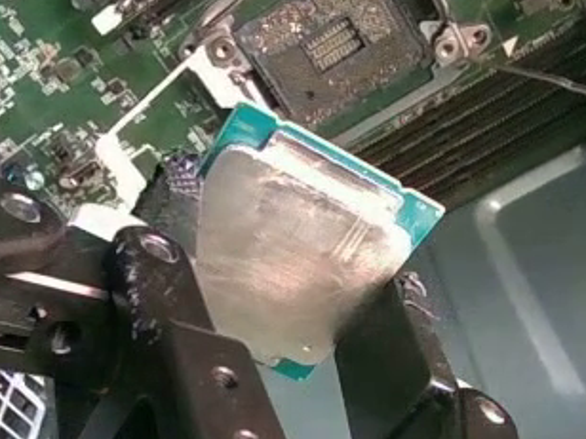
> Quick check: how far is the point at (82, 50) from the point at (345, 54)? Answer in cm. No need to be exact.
That's roughly 10 cm.
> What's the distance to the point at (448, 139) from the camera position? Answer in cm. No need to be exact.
Close to 32 cm.
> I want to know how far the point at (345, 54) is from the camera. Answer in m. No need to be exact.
It's 0.30 m away.
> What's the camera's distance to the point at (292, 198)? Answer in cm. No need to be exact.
That's 14 cm.
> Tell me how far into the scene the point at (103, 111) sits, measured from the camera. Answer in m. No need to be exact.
0.30 m or so.
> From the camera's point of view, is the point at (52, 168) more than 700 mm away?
no
